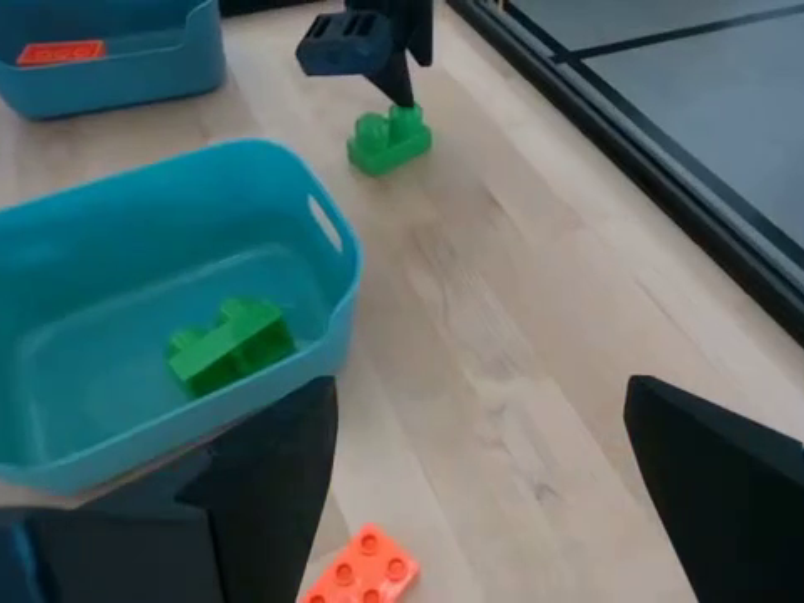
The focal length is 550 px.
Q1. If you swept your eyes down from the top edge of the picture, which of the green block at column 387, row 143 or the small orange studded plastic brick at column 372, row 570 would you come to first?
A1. The green block.

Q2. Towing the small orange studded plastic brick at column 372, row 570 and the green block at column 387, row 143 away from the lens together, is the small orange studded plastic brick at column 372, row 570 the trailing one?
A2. Yes.

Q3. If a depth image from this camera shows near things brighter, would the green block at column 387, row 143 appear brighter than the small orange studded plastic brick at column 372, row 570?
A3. No.

